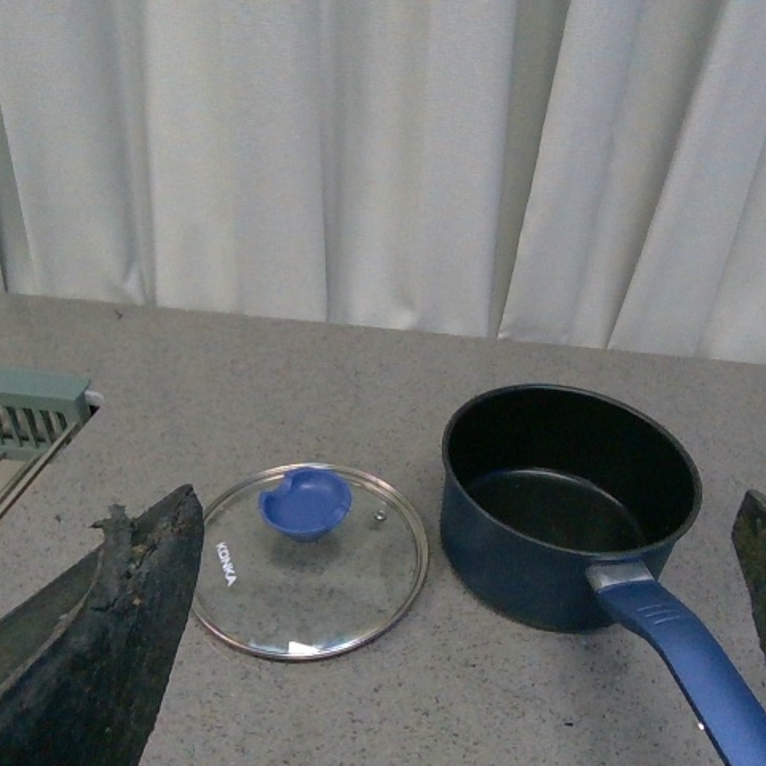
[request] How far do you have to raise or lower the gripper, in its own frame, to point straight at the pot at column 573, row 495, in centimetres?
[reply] Down: 25.8 cm
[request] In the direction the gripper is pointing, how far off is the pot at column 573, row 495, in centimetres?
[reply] Approx. 32.0 cm
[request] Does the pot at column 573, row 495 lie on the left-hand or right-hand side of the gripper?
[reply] Right
